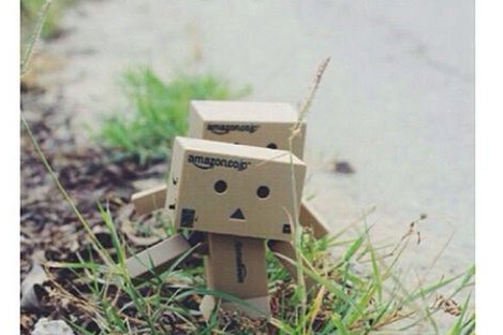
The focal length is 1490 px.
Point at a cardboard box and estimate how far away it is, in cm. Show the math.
Pixel: (234, 189)
Opposite edges: (169, 178), (300, 199)
Apparent span = sqrt((300 - 169)^2 + (199 - 178)^2) = 133 px
Real span: about 5.3 cm
Depth = focal length * real span / apparent span = 1490 * 5.3 / 133 = 59.4 cm
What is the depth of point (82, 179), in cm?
81.7
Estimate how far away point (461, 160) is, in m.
0.82
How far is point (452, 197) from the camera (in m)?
0.79
